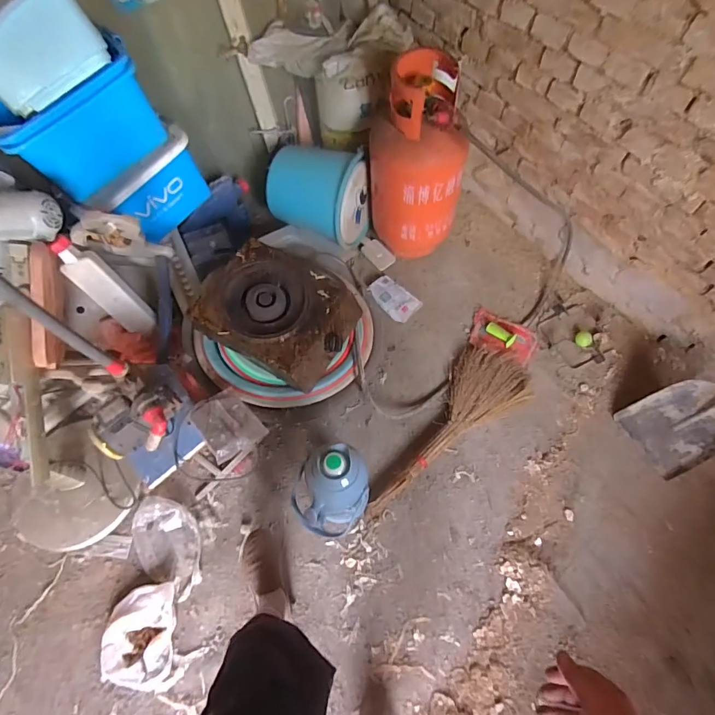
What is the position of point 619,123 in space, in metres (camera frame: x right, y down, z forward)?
(0.721, -0.646, 1.183)

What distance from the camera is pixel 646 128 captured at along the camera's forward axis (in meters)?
1.140

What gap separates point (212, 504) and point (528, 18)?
5.357 feet

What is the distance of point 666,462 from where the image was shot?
1.261m

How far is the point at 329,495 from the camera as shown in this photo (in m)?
0.976

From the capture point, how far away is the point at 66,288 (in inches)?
49.20

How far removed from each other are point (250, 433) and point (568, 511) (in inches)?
35.42

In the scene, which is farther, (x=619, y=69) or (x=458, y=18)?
(x=458, y=18)

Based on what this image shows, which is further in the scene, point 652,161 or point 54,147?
point 652,161

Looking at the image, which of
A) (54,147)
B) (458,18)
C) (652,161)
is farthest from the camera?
(458,18)

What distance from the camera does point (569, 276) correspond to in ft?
5.065

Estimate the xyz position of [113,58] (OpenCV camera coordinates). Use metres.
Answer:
(-0.571, -0.700, 1.006)

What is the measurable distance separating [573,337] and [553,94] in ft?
2.475

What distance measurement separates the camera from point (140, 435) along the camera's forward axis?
0.992 m

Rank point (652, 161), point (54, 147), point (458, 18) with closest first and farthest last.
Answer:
point (54, 147)
point (652, 161)
point (458, 18)

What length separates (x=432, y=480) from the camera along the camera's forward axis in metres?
1.261

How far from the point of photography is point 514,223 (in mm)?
1636

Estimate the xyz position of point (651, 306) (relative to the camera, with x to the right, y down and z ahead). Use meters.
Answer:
(0.948, -0.163, 1.382)

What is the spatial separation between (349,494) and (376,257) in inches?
37.98

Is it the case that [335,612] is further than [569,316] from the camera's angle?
No

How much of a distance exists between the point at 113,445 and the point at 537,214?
4.948ft

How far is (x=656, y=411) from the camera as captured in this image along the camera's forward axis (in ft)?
4.181

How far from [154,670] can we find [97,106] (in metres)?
1.380
